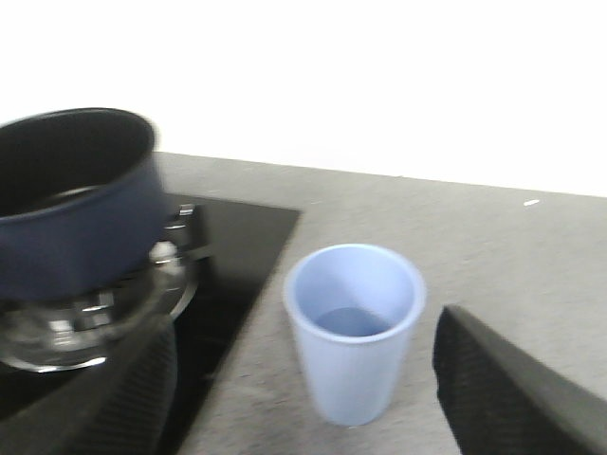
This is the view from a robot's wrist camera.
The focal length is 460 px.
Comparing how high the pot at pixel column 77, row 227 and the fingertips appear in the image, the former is higher.
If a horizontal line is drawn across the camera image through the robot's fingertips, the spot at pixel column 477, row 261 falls above it.
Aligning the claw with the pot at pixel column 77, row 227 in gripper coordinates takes 15.3 centimeters to the left and 4.7 centimeters down.
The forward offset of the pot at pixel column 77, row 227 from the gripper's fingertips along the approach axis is 19.7 centimeters.
